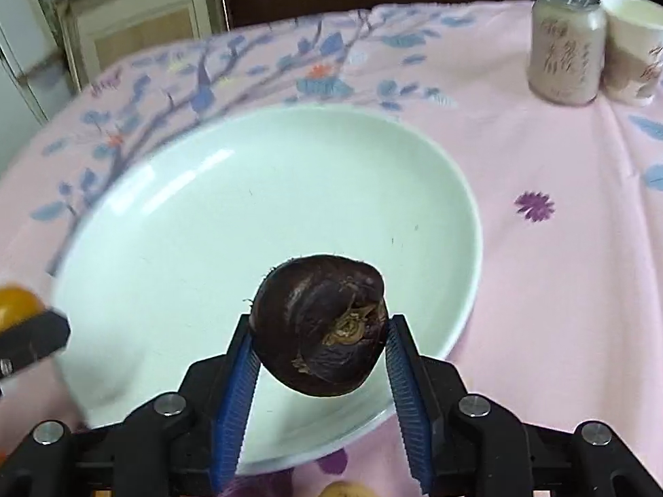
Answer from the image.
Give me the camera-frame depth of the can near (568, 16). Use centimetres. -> About 24.9 cm from the camera.
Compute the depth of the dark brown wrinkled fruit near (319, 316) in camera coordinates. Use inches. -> Its depth is about 4.1 in.
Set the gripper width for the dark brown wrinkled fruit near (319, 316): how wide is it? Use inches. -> It measures about 1.4 in.
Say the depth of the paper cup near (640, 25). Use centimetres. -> It's 22.8 cm away.
